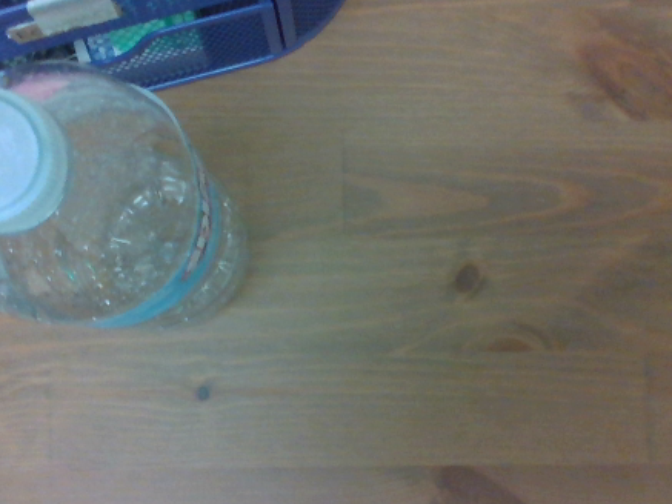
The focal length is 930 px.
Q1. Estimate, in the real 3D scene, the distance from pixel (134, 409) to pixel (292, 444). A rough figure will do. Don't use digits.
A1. Six centimetres.

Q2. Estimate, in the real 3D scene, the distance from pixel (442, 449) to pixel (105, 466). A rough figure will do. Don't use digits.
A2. Thirteen centimetres.

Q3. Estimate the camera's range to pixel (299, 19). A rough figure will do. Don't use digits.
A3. Thirty-four centimetres.

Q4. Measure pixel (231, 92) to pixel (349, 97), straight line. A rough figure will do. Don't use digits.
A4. Five centimetres.

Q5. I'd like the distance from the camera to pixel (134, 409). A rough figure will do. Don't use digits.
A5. Thirty-six centimetres.

